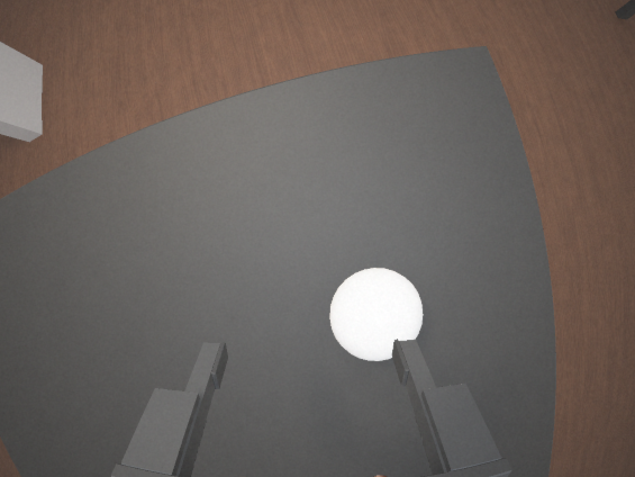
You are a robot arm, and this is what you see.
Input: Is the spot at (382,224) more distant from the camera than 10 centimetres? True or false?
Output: True
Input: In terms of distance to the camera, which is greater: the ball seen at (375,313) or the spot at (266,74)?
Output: spot at (266,74)
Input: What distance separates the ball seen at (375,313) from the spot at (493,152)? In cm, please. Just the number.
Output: 17.9
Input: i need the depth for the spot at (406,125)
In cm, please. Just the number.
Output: 26.4
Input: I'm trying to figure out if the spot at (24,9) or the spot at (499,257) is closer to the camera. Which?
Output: spot at (499,257)
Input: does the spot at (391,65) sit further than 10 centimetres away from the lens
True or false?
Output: True
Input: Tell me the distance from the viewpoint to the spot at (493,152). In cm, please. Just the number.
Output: 26.3
